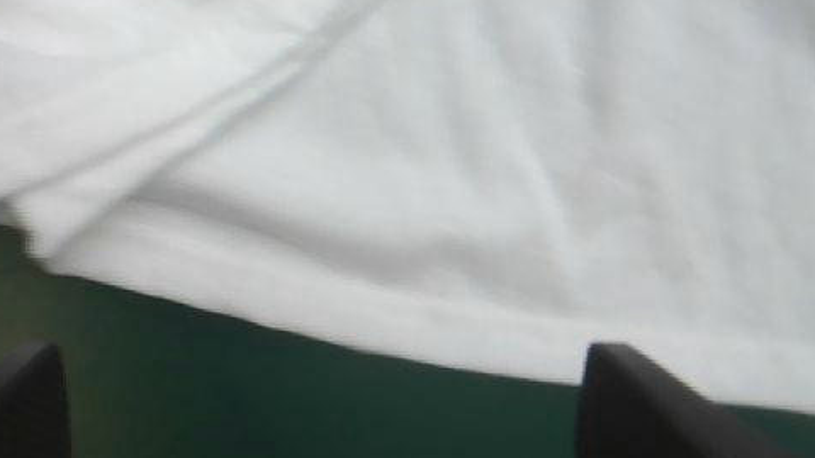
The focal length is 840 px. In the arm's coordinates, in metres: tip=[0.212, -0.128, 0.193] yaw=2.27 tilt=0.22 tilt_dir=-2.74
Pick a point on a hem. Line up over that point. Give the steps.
Hem: at (464, 324)
Where the gripper would land: (300, 235)
Gap right in the picture ~ 0.047 m
Gap up in the picture ~ -0.029 m
Picture right, in the arm's axes = (cos(yaw), sin(yaw)) = (cos(2.27), sin(2.27)) = (-0.644, 0.765)
Picture up, in the arm's axes = (-sin(yaw), cos(yaw)) = (-0.765, -0.644)
Move = gap right * picture right + gap up * picture up = 0.047 * (-0.644, 0.765) + (-0.029) * (-0.765, -0.644) = (-0.008, 0.055) m
New position = tip + move = (0.212, -0.128) + (-0.008, 0.055) = (0.204, -0.073) m
Distance to move = sqrt((-0.008)**2 + 0.055**2) = 0.056 m
Lined up before the move (within 0.02 m)? 0.056 >= 0.02, so no
